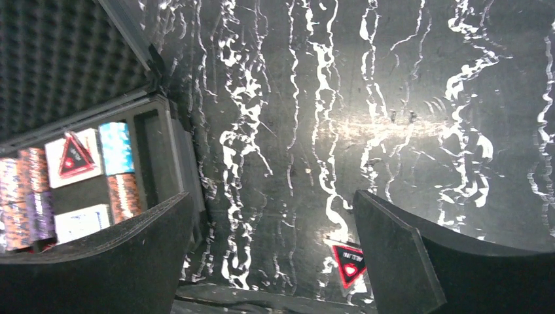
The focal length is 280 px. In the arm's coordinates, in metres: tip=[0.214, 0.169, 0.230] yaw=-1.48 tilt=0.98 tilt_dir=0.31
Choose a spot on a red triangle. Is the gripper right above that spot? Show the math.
Red triangle: at (349, 261)
Where the gripper would land: (327, 185)
Error right in the picture ≈ 0.024 m
Error up in the picture ≈ -0.092 m
Picture right, in the arm's axes = (cos(yaw), sin(yaw)) = (cos(-1.48), sin(-1.48)) = (0.091, -0.996)
Picture up, in the arm's axes = (-sin(yaw), cos(yaw)) = (0.996, 0.091)
Move = error right · picture right + error up · picture up = 0.024 · (0.091, -0.996) + (-0.092) · (0.996, 0.091) = (-0.089, -0.032) m
Target = tip + move = (0.214, 0.169) + (-0.089, -0.032) = (0.125, 0.137) m
Distance to move = √((-0.089)² + (-0.032)²) = 0.095 m
Lined up (within 0.02 m)? 0.095 ≥ 0.02, so no
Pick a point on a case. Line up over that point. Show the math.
Case: at (180, 157)
Where the gripper would land: (327, 185)
Error right in the picture ≈ -0.181 m
Error up in the picture ≈ 0.039 m
Picture right, in the arm's axes = (cos(yaw), sin(yaw)) = (cos(-1.48), sin(-1.48)) = (0.091, -0.996)
Picture up, in the arm's axes = (-sin(yaw), cos(yaw)) = (0.996, 0.091)
Move = error right · picture right + error up · picture up = -0.181 · (0.091, -0.996) + 0.039 · (0.996, 0.091) = (0.022, 0.184) m
Target = tip + move = (0.214, 0.169) + (0.022, 0.184) = (0.236, 0.353) m
Distance to move = √(0.022² + 0.184²) = 0.185 m
Lined up before the move (within 0.02 m)? 0.185 ≥ 0.02, so no
